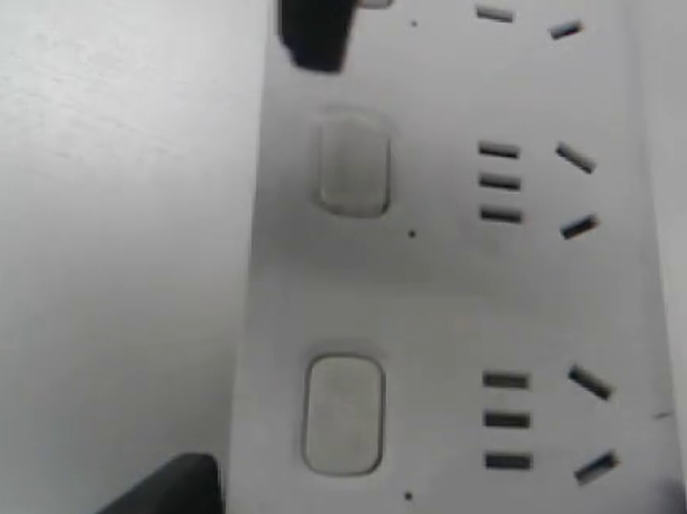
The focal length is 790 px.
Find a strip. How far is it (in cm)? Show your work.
Location: (457, 305)
Opposite edges: (244, 331), (665, 331)
Apparent size = 665 - 244 = 421 px
Real size ≈ 6.9 cm
Distance = focal length * real size / apparent size = 790 * 6.9 / 421 = 12.9 cm
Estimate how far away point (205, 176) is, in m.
0.156
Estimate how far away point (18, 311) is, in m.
0.138
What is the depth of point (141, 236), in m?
0.148
